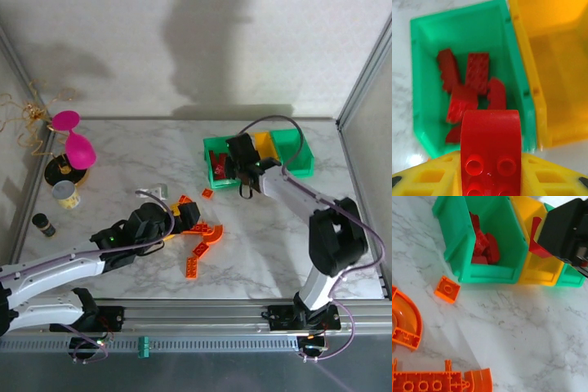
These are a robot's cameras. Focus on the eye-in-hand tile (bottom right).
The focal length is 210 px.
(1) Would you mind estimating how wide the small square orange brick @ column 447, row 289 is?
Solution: 1.3 inches
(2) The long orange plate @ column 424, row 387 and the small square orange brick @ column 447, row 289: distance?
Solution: 5.7 inches
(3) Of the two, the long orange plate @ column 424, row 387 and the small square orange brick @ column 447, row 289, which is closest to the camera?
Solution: the long orange plate
